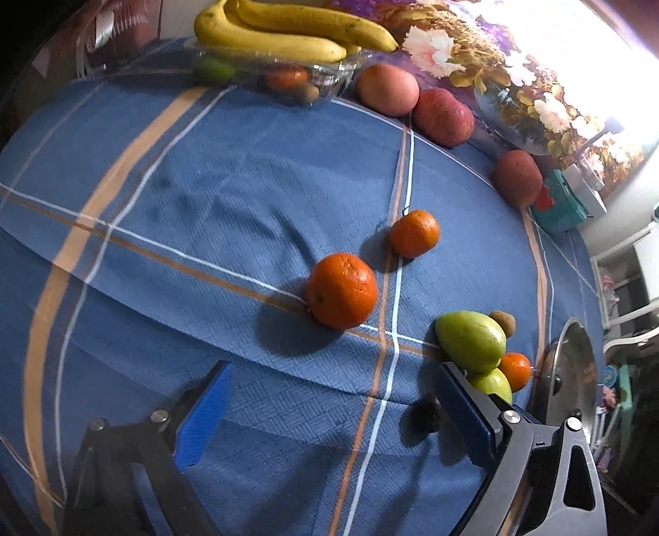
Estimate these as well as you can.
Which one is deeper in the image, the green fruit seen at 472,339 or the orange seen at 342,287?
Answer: the green fruit
